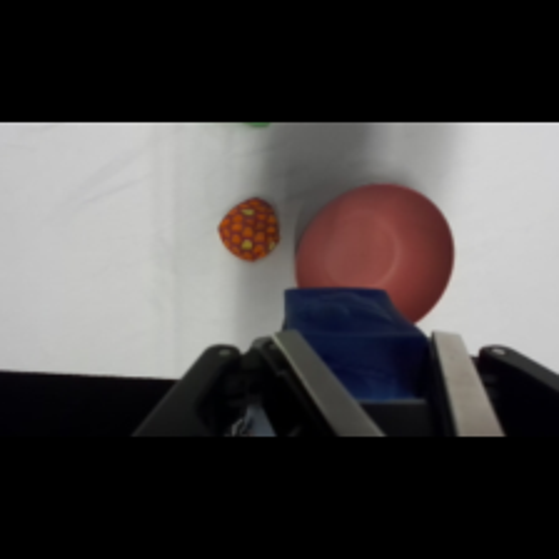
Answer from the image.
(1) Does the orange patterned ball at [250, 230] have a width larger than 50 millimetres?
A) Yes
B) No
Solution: A
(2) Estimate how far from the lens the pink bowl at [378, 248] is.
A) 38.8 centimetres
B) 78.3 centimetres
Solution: A
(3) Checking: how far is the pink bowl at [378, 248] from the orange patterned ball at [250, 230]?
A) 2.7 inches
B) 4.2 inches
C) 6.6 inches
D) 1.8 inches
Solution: C
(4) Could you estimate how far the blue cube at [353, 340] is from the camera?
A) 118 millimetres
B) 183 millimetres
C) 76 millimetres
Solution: A
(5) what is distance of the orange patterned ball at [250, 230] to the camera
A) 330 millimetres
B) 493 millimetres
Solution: A
